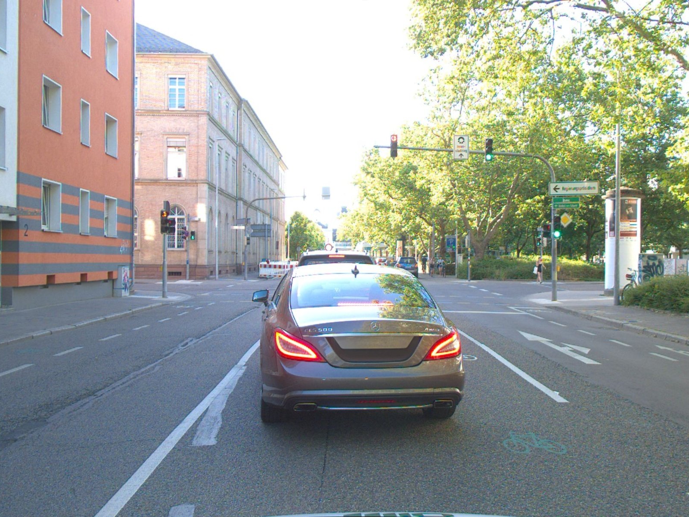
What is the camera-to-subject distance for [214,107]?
46867mm

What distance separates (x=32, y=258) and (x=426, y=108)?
32888 millimetres

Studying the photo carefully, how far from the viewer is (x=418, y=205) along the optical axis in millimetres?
69334

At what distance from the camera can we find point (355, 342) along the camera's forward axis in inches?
223

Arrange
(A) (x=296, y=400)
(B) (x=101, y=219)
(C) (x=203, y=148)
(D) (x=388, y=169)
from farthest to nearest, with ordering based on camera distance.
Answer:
(D) (x=388, y=169), (C) (x=203, y=148), (B) (x=101, y=219), (A) (x=296, y=400)

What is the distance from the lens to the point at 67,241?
21.1 m

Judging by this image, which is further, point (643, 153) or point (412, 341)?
point (643, 153)

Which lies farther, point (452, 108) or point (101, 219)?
point (452, 108)

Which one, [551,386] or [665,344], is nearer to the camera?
[551,386]

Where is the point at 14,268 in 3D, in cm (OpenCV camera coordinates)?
(-844, 24, 1805)

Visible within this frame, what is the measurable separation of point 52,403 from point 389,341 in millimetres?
4084

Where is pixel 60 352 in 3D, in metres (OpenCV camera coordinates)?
(-4.69, 1.49, 11.64)

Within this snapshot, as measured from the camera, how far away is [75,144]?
21.6m

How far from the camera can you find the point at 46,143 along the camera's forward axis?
19582mm

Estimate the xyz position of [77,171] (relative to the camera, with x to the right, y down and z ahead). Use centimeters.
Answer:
(-830, -258, 2186)

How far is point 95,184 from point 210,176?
23334mm

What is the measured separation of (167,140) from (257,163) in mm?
22082

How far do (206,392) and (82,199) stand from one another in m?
16.6

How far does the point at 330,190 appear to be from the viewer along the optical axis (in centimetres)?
4800

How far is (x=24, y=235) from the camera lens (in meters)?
18.3

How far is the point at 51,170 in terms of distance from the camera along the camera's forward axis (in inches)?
786

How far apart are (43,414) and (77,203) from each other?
1594 centimetres

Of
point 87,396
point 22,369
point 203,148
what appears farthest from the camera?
point 203,148
